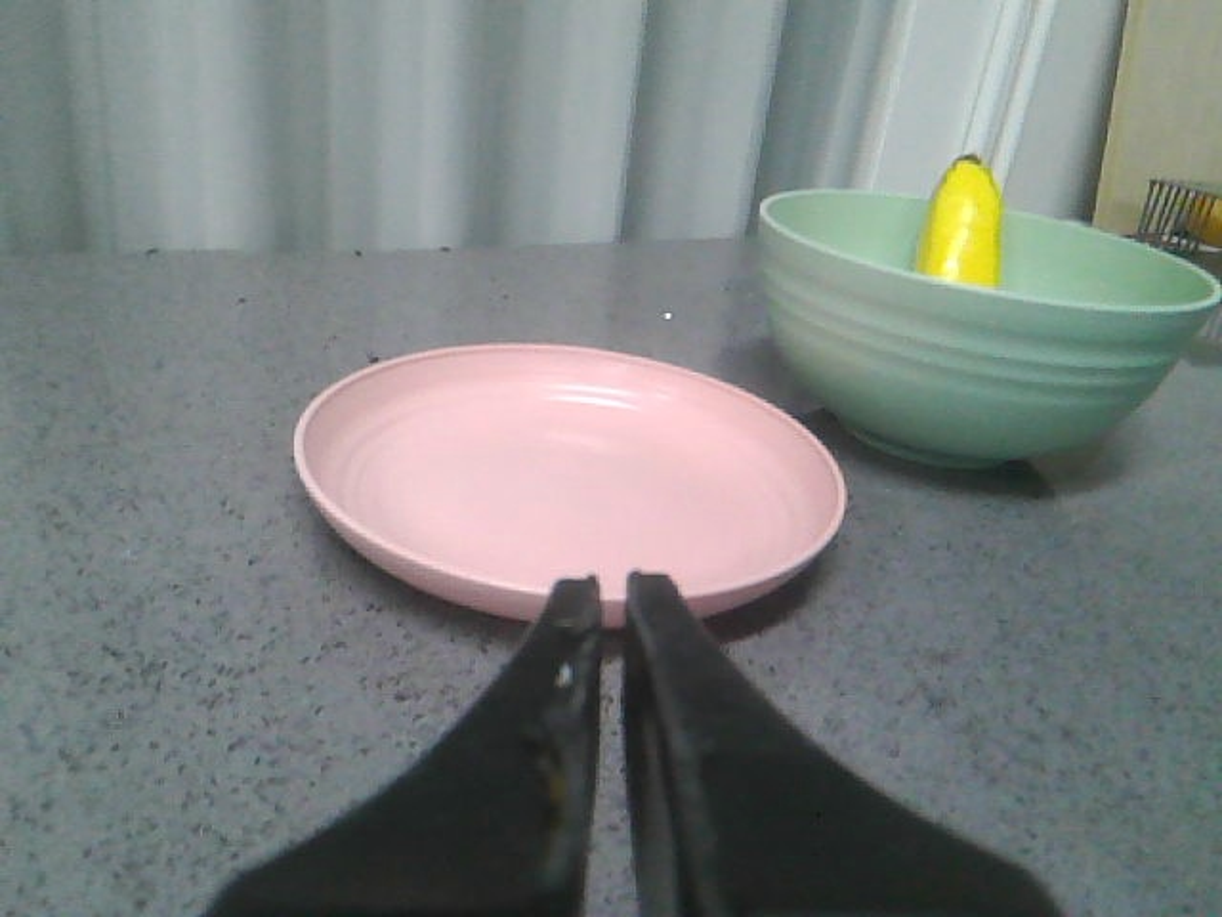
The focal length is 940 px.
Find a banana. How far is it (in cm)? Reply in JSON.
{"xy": [961, 237], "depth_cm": 47.6}
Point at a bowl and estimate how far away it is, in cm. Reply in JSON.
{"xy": [944, 373], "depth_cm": 35.8}
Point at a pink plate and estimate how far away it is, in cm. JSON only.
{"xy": [493, 472], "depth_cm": 38.0}
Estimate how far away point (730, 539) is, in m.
0.351
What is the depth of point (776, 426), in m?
0.391
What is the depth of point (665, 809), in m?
0.075
